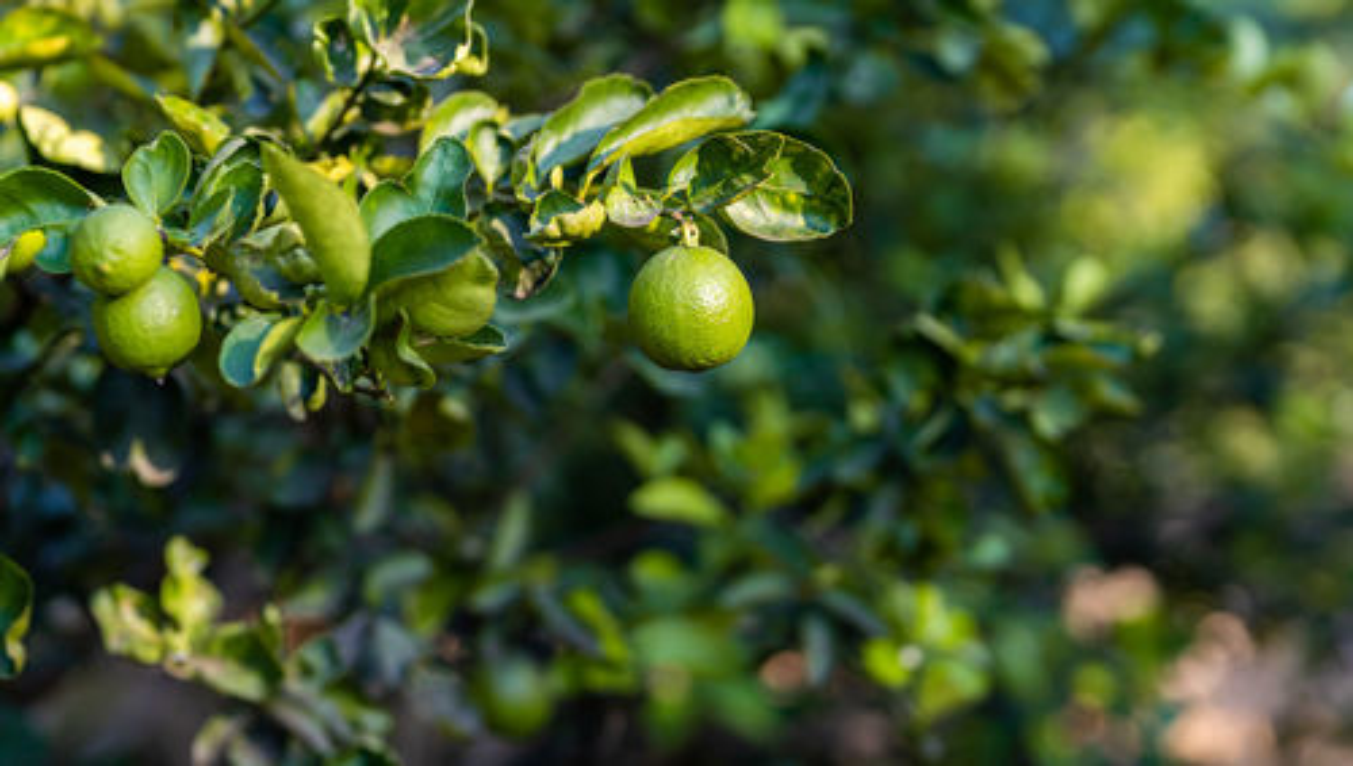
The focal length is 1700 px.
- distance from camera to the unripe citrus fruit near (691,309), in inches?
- 23.4 in
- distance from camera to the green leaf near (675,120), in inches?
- 24.4 in
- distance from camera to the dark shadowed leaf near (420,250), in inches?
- 23.2 in
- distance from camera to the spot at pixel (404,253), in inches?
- 23.3 in
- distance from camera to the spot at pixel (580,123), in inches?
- 25.5 in
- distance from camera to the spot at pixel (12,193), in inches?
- 24.2 in
